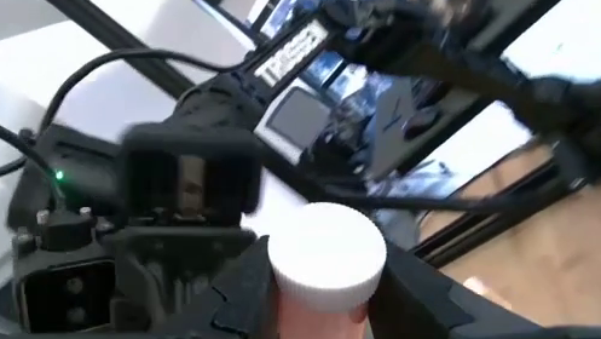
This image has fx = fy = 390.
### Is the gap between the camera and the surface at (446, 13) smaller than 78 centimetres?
no

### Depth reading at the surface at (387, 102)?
The photo places the surface at (387, 102) at a depth of 156.4 centimetres.

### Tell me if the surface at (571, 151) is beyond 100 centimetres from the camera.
no

